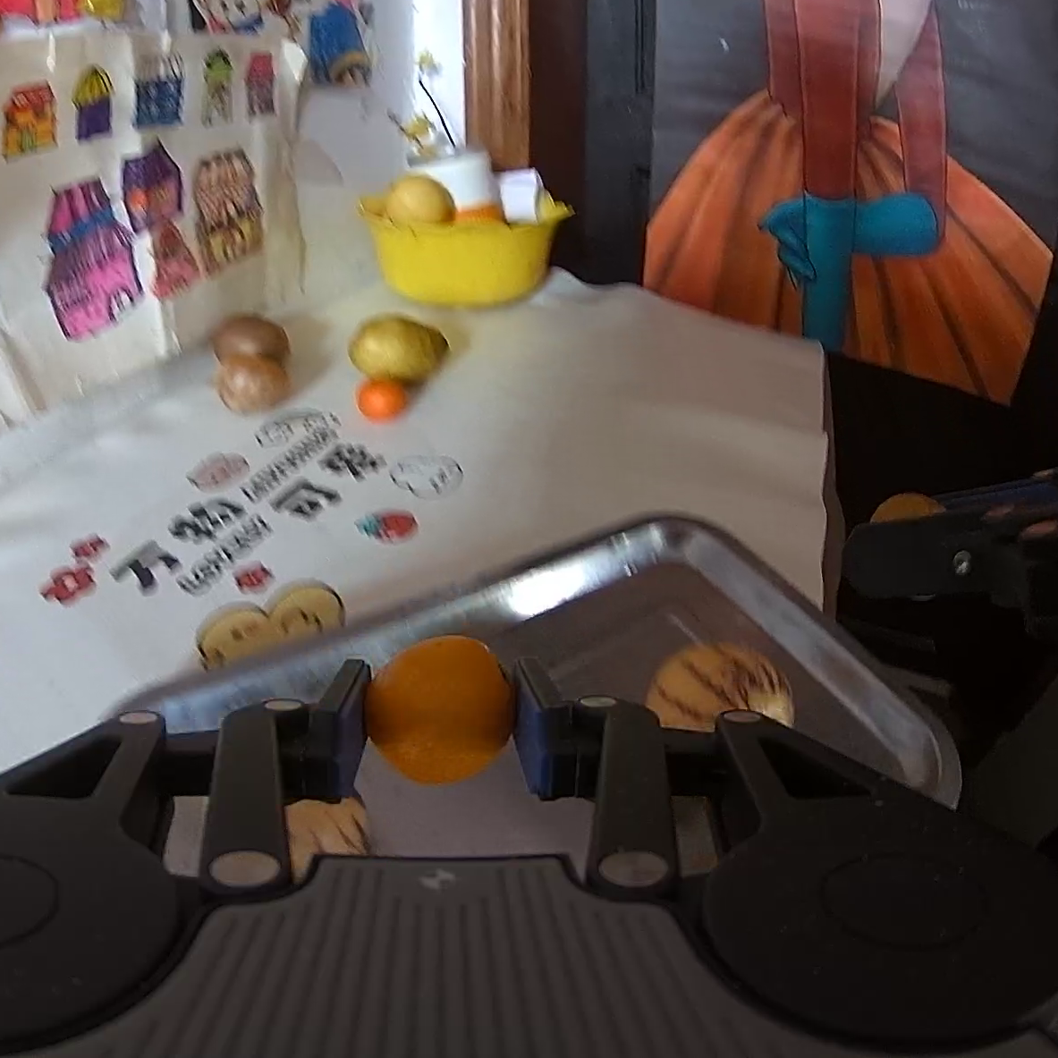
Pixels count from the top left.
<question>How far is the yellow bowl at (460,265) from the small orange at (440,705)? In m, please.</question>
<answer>roughly 0.527 meters</answer>
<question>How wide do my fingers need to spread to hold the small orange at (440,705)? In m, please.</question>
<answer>Something like 0.031 meters.</answer>
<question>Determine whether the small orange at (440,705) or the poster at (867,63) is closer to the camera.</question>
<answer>The small orange sits closer.</answer>
